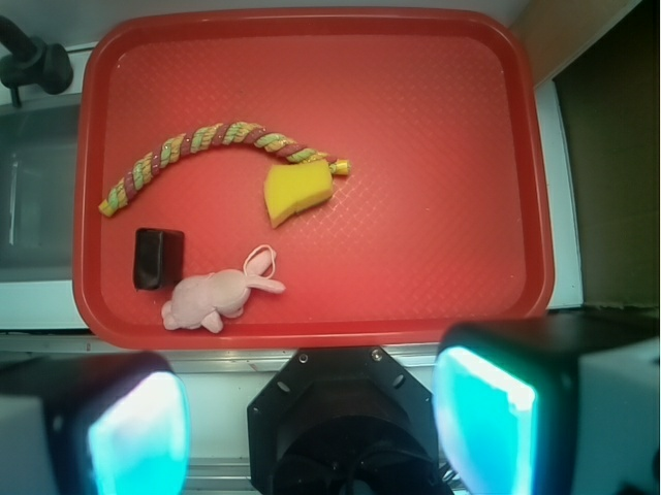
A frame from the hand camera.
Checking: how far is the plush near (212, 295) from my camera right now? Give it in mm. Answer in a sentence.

Its depth is about 264 millimeters.

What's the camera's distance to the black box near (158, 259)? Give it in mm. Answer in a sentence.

It's roughly 252 millimeters from the lens.

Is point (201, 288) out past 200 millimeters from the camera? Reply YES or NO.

YES.

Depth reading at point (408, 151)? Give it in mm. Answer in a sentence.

Point (408, 151) sits about 304 millimeters away.

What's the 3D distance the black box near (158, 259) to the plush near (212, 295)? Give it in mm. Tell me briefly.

48 millimeters or so.

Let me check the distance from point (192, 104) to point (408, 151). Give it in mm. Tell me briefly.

About 200 millimeters.

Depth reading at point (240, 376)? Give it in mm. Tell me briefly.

Roughly 293 millimeters from the viewpoint.

